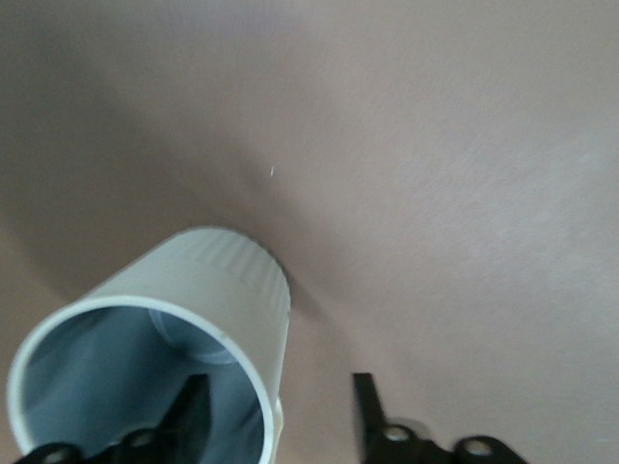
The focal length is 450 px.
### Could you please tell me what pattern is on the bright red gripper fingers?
The gripper fingers are black, not red.

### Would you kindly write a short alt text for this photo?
A pale, hollow cup-like container rests on a plain surface beside two dark gripper fingers.

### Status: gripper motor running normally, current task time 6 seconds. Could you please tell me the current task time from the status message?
6 seconds

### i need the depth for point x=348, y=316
approximately 232 mm

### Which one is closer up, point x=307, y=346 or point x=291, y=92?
point x=291, y=92

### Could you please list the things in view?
A white cup-like container and black gripper fingers

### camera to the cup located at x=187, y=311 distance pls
approximately 135 mm

